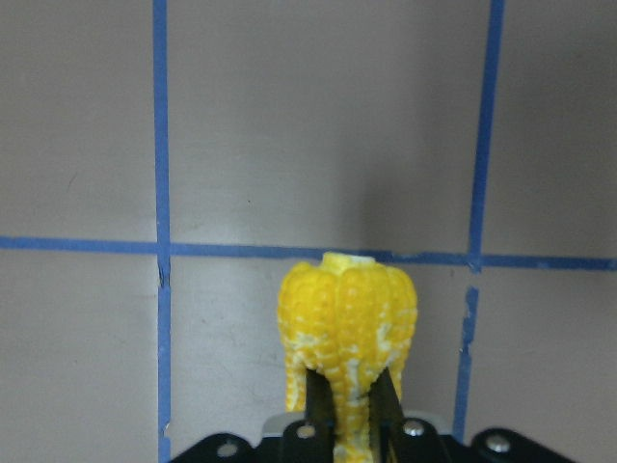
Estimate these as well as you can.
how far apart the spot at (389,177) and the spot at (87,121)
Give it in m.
0.230
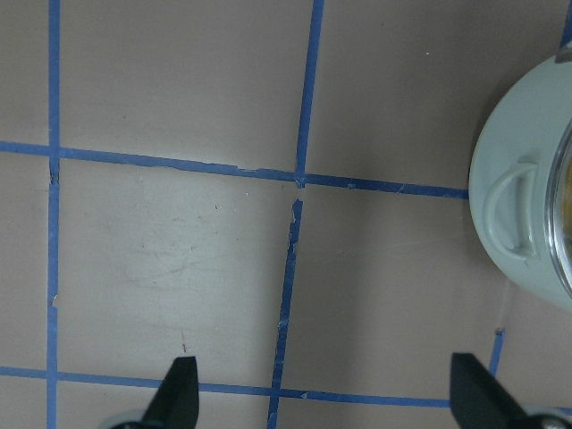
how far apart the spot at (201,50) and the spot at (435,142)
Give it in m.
0.242
